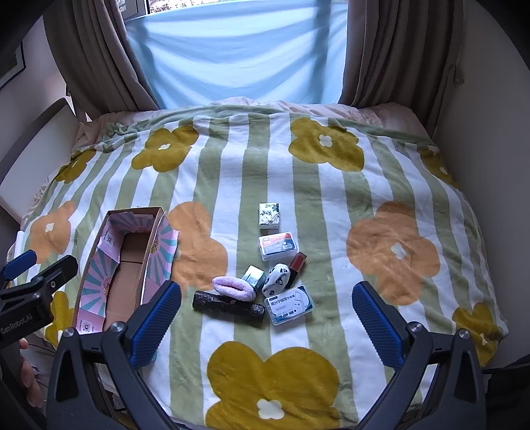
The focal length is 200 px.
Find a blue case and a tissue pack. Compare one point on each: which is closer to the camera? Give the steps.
Blue case: at (289, 304), depth ≈ 36.2 cm
Tissue pack: at (269, 215), depth ≈ 48.1 cm
Comparison: 36.2 < 48.1
Answer: blue case
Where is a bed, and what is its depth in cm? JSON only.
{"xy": [331, 205], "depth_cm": 50.3}
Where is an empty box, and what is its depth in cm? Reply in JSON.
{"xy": [128, 265], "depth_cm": 42.1}
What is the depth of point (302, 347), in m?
0.321
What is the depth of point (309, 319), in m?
0.370
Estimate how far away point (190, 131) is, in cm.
66.6
